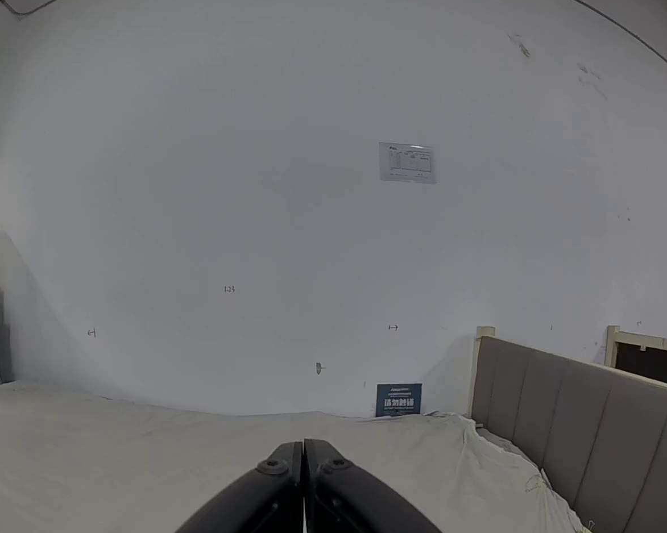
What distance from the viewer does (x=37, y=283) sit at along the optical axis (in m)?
1.108

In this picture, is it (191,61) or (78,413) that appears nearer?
(78,413)

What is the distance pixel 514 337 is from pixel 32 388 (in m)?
2.080

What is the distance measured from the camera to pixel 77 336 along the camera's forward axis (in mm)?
1098

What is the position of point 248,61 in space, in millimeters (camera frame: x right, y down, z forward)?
(-355, -924, 1231)

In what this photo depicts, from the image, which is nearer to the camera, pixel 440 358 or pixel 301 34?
pixel 440 358

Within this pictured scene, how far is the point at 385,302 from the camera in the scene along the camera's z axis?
3.849 feet

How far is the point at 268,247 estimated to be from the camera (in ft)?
3.838

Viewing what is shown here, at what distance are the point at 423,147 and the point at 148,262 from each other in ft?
3.881

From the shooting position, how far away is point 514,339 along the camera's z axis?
1.181 meters

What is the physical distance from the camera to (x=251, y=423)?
0.971 meters

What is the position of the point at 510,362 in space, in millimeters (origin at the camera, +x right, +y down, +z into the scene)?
(536, 271, 853)

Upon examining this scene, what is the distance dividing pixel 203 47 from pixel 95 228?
96.9cm

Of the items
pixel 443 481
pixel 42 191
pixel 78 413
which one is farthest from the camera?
pixel 42 191

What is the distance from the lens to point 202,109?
1.204 meters

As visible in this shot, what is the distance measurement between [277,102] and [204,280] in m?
0.776

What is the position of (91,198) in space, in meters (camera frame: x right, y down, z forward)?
(-1.059, -0.335, 1.153)

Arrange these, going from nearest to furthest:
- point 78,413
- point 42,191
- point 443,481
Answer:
point 443,481 < point 78,413 < point 42,191

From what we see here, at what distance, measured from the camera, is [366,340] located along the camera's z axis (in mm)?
1158

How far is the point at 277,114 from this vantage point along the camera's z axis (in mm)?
1214

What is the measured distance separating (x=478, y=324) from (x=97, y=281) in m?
1.576

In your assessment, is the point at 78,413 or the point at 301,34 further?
the point at 301,34

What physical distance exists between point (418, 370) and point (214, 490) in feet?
2.771
